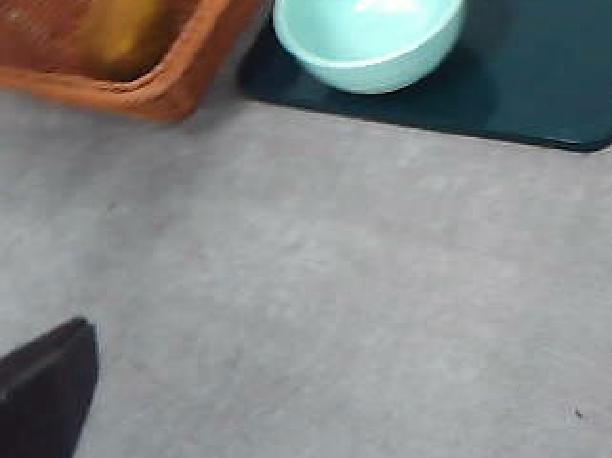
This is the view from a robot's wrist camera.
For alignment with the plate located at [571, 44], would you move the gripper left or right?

Right.

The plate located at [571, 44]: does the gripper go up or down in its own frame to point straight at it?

Down.

